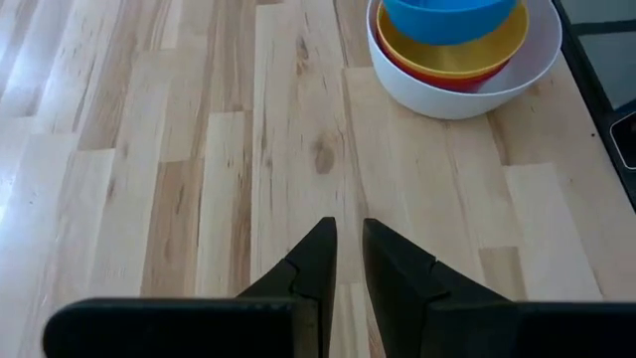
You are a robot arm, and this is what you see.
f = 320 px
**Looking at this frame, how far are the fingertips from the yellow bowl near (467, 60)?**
23.4 cm

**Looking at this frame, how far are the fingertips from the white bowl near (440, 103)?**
19.5 cm

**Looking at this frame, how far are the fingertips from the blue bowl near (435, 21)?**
19.5 cm

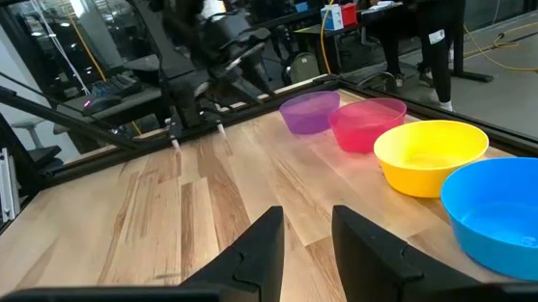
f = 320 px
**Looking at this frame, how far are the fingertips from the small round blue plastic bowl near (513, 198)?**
28.9 cm

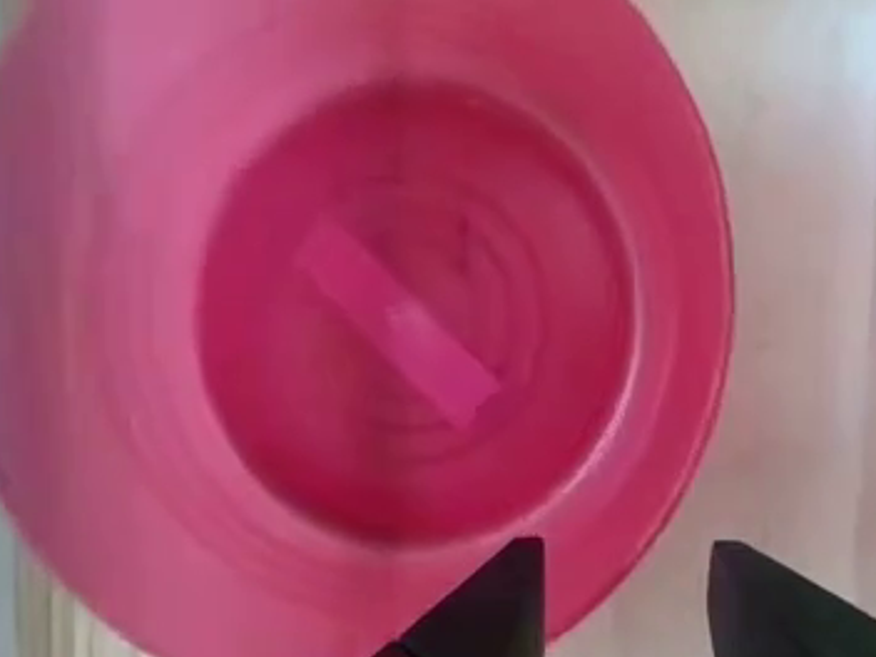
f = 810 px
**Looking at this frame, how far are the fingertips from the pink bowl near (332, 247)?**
9.5 cm

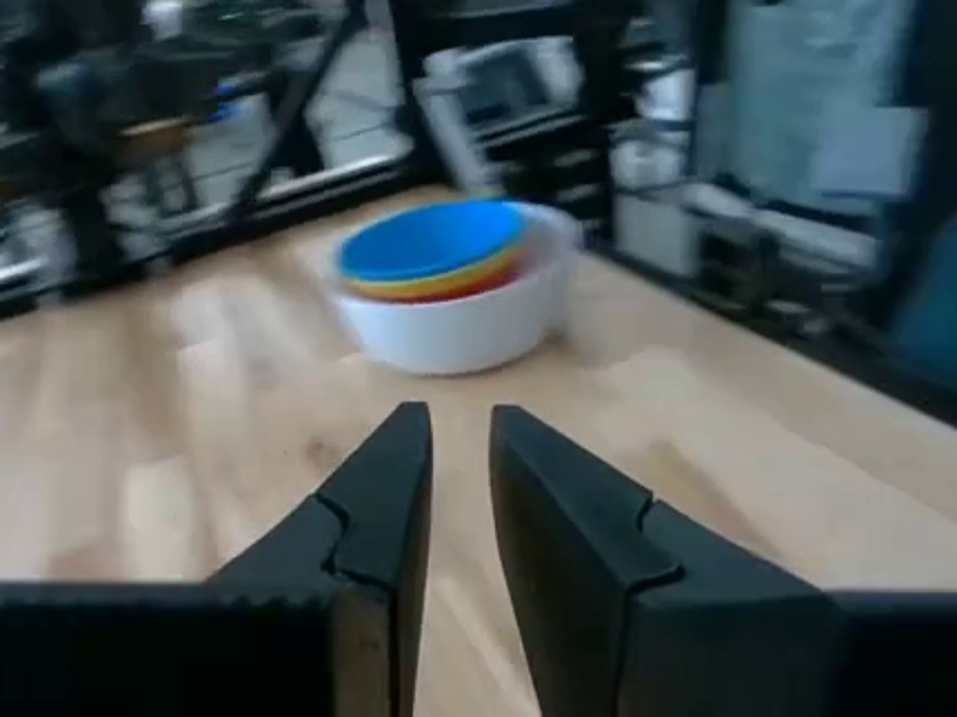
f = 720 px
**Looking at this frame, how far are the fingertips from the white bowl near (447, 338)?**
30.7 cm

